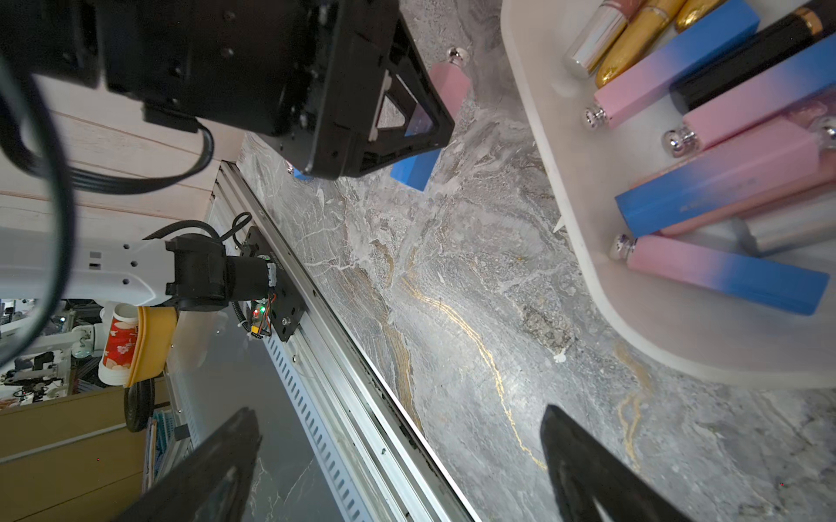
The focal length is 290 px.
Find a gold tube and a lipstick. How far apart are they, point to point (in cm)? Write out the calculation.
Gold tube: at (651, 20), depth: about 17.8 cm
Lipstick: at (608, 22), depth: about 19.1 cm
Gap in the image plane: about 2.0 cm
Depth gap = 19.1 - 17.8 = 1.3 cm
Total distance = sqrt(gap in the image plane^2 + depth gap^2) = sqrt(2.0^2 + 1.3^2) = 2.4 cm
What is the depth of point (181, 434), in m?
0.634
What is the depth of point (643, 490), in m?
0.062
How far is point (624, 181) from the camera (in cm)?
19.3
